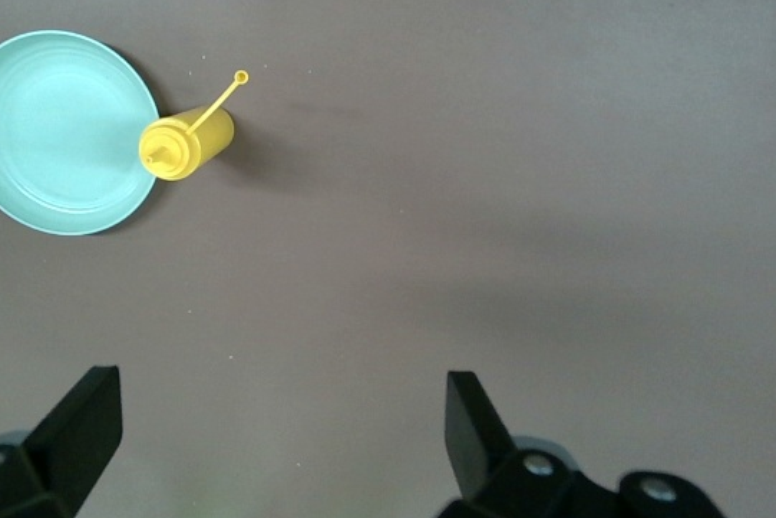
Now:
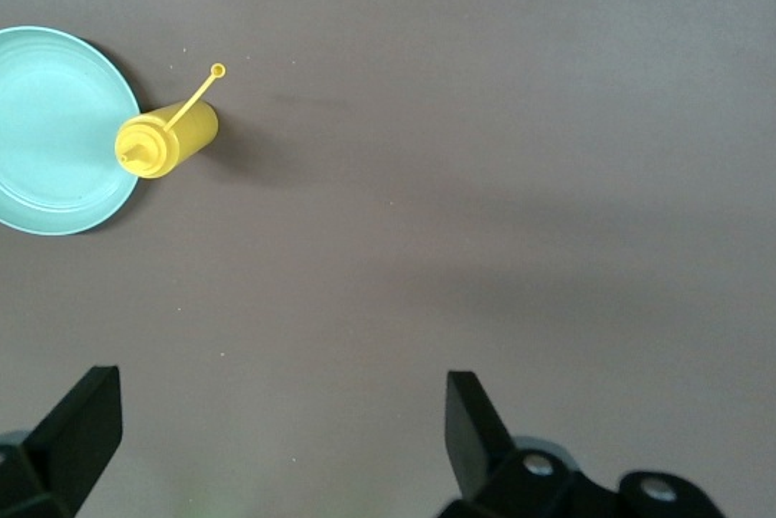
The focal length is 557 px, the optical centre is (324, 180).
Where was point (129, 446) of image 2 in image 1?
[134, 447]
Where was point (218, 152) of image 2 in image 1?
[233, 158]
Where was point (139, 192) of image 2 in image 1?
[155, 195]
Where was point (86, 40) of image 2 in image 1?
[109, 45]
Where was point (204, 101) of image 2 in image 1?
[222, 107]
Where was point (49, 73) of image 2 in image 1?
[71, 77]
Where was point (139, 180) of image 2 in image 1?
[157, 182]
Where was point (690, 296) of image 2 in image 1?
[692, 309]
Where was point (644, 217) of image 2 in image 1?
[648, 230]
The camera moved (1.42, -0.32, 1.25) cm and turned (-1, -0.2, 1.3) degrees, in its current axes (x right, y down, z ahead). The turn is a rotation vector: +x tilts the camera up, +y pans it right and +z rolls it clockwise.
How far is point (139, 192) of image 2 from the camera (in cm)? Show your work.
Match in image 1: (155, 195)
Lens distortion: small
Corrected for the turn = (155, 195) rotated by (1, 0.2, -1.3) degrees = (157, 189)
Shift in x = 157 - 139 = 18 px
Pixels from centre = 157 - 324 = -167 px
Depth = (focal length · move right - pixels from centre · move ahead) / shift = (557 · 1.42 - (-167) · 1.25) / 18 = (790.94 - (-208.75)) / 18 = 999.69 / 18 = 55.5 cm
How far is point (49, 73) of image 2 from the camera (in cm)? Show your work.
Match in image 1: (71, 77)
Lens distortion: small
Corrected for the turn = (71, 77) rotated by (1, 0.2, -1.3) degrees = (70, 73)
Shift in x = 70 - 49 = 21 px
Pixels from centre = 70 - 324 = -254 px
Depth = (focal length · move right - pixels from centre · move ahead) / shift = (557 · 1.42 - (-254) · 1.25) / 21 = (790.94 - (-317.5)) / 21 = 1108.44 / 21 = 52.8 cm
